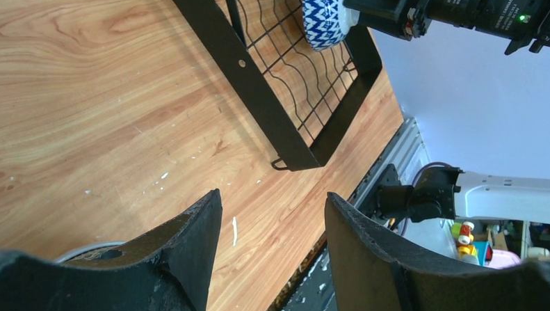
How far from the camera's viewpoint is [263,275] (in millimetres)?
377

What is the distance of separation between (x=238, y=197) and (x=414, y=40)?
59.1 centimetres

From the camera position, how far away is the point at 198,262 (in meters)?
0.10

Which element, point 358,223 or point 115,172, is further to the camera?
point 115,172

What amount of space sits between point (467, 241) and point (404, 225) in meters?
0.35

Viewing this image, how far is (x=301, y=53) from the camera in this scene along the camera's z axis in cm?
48.2

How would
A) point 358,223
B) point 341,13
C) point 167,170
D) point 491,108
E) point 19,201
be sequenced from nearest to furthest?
point 358,223, point 19,201, point 167,170, point 341,13, point 491,108

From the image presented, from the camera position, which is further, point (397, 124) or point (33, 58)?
point (397, 124)

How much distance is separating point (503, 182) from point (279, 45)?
396mm

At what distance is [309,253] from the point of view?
17.63 inches

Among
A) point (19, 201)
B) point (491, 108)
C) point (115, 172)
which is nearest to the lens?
point (19, 201)

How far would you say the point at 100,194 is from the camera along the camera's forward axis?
263 millimetres

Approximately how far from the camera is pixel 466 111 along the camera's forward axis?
2.345ft

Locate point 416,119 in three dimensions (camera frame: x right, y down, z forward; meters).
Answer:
(0.376, -0.096, 0.794)

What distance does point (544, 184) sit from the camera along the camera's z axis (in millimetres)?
424

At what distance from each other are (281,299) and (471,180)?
0.35 metres

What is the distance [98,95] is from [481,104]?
0.76 m

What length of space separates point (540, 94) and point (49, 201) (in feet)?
2.75

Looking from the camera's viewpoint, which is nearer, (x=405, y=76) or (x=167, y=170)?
(x=167, y=170)

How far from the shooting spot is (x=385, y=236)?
0.294 ft

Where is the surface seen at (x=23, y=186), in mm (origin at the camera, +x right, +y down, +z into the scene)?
(-192, 23, 228)

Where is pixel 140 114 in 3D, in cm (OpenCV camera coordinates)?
(-13.3, -4.0, 29.7)

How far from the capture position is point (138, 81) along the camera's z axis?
29.9cm
